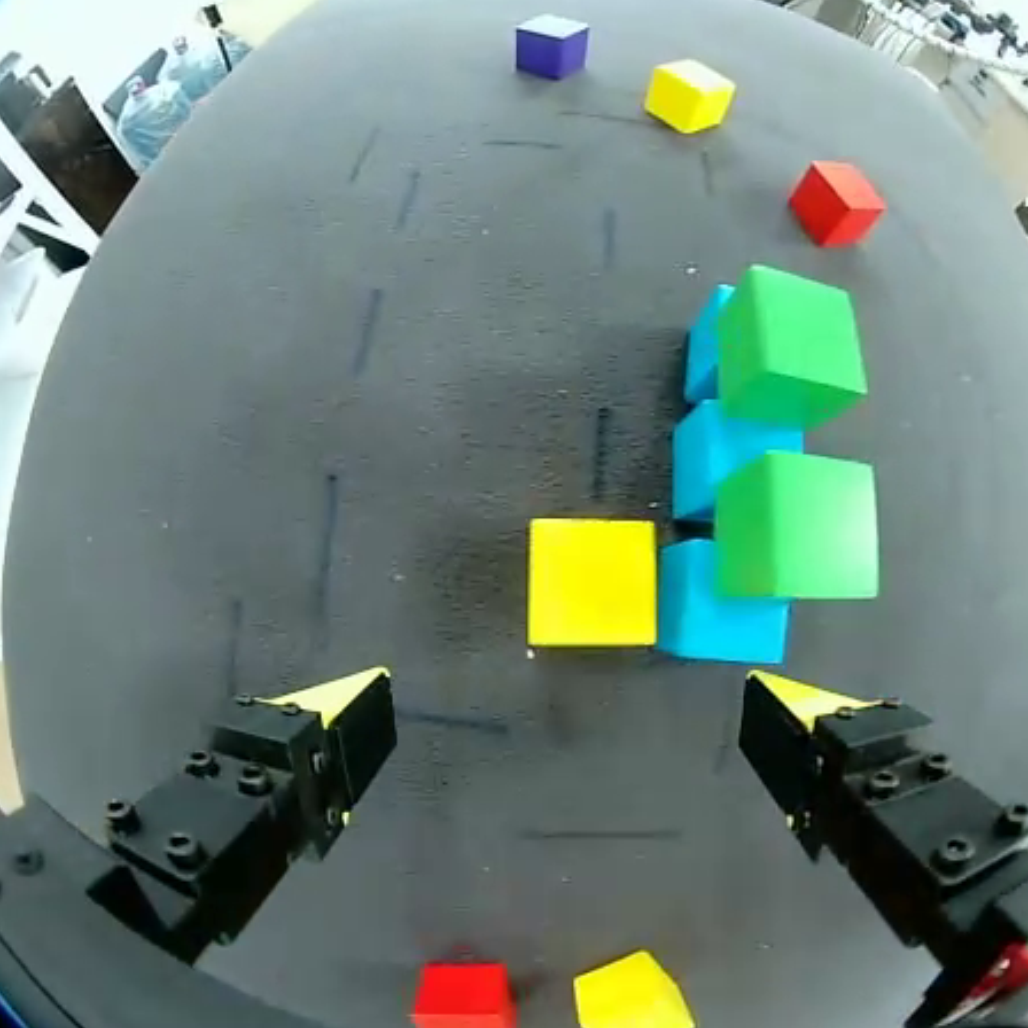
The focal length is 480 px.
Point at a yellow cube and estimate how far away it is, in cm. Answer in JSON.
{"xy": [593, 570], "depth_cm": 11.3}
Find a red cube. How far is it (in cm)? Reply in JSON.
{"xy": [836, 205], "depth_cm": 15.6}
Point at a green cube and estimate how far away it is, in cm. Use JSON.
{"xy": [797, 512], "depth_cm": 8.9}
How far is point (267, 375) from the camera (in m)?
0.146
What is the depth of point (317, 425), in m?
0.144
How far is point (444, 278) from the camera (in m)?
0.159
